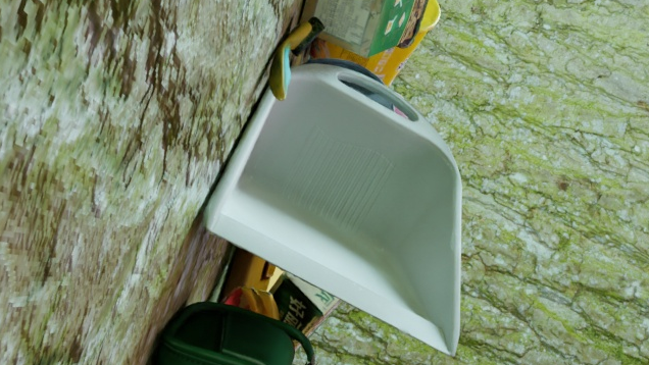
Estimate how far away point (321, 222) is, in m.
0.738
